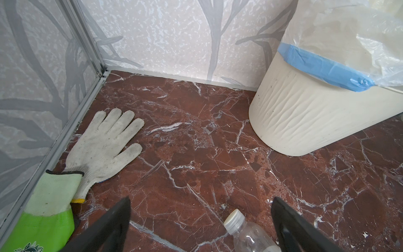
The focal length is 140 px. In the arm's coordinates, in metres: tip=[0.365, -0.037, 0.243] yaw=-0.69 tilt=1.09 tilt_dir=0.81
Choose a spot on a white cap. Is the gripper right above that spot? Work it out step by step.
White cap: at (234, 219)
Where the gripper would land: (183, 225)
Gap right in the picture ~ 0.090 m
Gap up in the picture ~ 0.007 m
Picture right, in the arm's axes = (cos(yaw), sin(yaw)) = (cos(-0.69), sin(-0.69)) = (0.771, -0.637)
Picture up, in the arm's axes = (-sin(yaw), cos(yaw)) = (0.637, 0.771)
Move = gap right * picture right + gap up * picture up = 0.090 * (0.771, -0.637) + 0.007 * (0.637, 0.771) = (0.074, -0.052) m
Goal = tip + move = (0.365, -0.037) + (0.074, -0.052) = (0.439, -0.089) m
Length of the move = sqrt(0.074**2 + (-0.052)**2) = 0.090 m
Lined up (within 0.02 m)? 0.090 >= 0.02, so no
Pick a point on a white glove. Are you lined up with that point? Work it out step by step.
White glove: at (104, 142)
Where the gripper would land: (183, 225)
Gap right in the picture ~ -0.197 m
Gap up in the picture ~ 0.155 m
Picture right, in the arm's axes = (cos(yaw), sin(yaw)) = (cos(-0.69), sin(-0.69)) = (0.771, -0.637)
Picture up, in the arm's axes = (-sin(yaw), cos(yaw)) = (0.637, 0.771)
Move = gap right * picture right + gap up * picture up = -0.197 * (0.771, -0.637) + 0.155 * (0.637, 0.771) = (-0.053, 0.245) m
Goal = tip + move = (0.365, -0.037) + (-0.053, 0.245) = (0.312, 0.208) m
Length of the move = sqrt((-0.053)**2 + 0.245**2) = 0.251 m
Lined up (within 0.02 m)? 0.251 >= 0.02, so no
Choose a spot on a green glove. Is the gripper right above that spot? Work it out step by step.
Green glove: at (43, 213)
Where the gripper would land: (183, 225)
Gap right in the picture ~ -0.244 m
Gap up in the picture ~ 0.016 m
Picture right, in the arm's axes = (cos(yaw), sin(yaw)) = (cos(-0.69), sin(-0.69)) = (0.771, -0.637)
Picture up, in the arm's axes = (-sin(yaw), cos(yaw)) = (0.637, 0.771)
Move = gap right * picture right + gap up * picture up = -0.244 * (0.771, -0.637) + 0.016 * (0.637, 0.771) = (-0.178, 0.168) m
Goal = tip + move = (0.365, -0.037) + (-0.178, 0.168) = (0.187, 0.131) m
Length of the move = sqrt((-0.178)**2 + 0.168**2) = 0.245 m
Lined up (within 0.02 m)? 0.245 >= 0.02, so no
